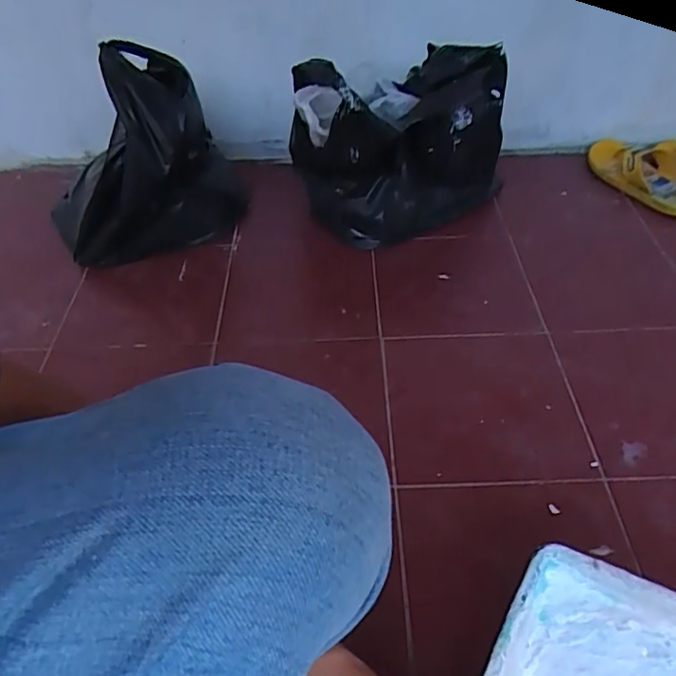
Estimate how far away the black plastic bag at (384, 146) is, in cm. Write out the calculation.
Endpoints: (288, 146), (501, 146)
True span ≈ 28.5 cm
Span in the image = 501 - 288 = 213 px
Focal length ≈ 580 px
Depth = focal length * true span / span in the image = 580 * 28.5 / 213 = 77.6 cm
